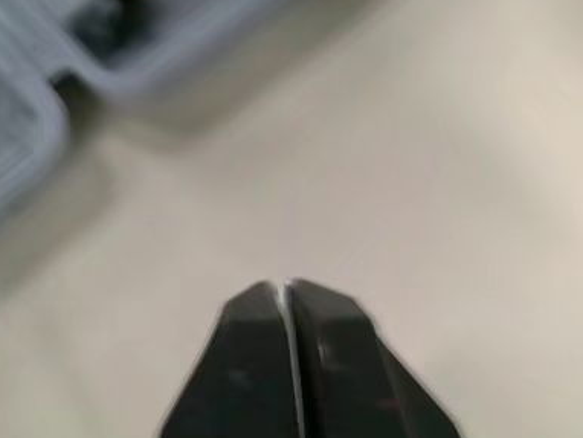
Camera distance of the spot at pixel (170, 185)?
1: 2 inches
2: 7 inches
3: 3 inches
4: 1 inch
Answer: 2
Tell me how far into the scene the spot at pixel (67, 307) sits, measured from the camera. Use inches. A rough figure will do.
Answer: 6 inches.
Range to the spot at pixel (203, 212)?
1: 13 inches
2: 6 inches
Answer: 2
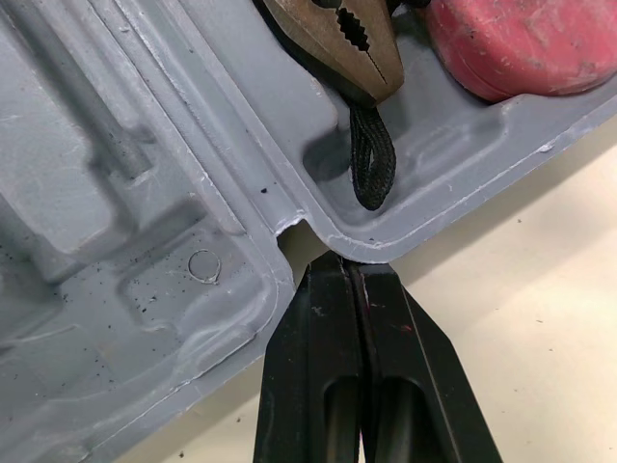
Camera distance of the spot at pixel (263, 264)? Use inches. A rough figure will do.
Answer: 3 inches.
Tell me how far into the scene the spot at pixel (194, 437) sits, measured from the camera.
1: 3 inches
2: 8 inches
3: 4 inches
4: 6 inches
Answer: 3
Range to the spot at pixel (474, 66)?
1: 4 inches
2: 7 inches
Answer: 1
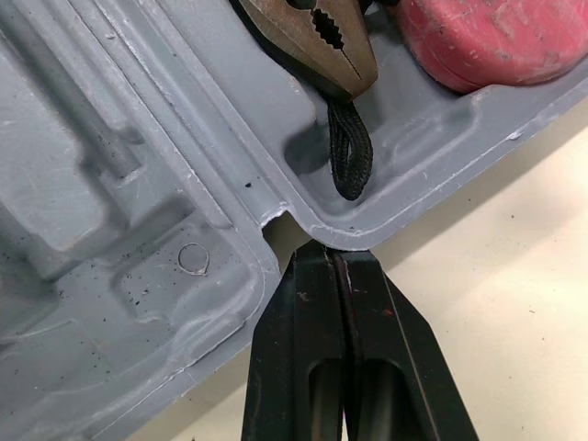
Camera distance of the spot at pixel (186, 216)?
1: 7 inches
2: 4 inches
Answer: 2
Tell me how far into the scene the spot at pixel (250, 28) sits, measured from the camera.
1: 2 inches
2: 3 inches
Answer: 2
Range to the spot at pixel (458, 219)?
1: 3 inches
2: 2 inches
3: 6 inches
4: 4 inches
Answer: 4
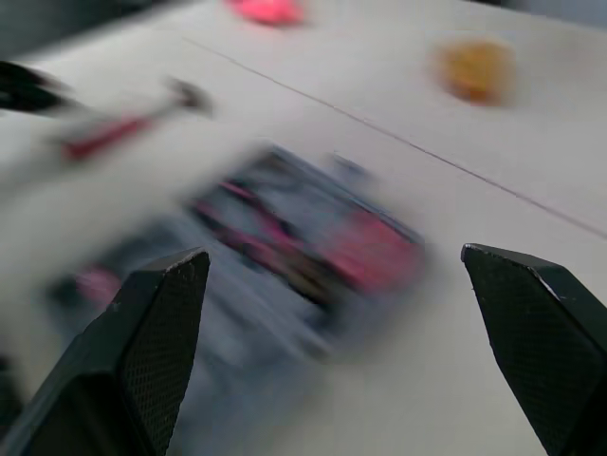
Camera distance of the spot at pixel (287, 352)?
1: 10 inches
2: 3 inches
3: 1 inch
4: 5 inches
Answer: 1
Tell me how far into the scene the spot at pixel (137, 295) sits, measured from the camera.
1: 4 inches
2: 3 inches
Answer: 2
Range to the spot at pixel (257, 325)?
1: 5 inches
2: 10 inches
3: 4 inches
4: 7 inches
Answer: 2
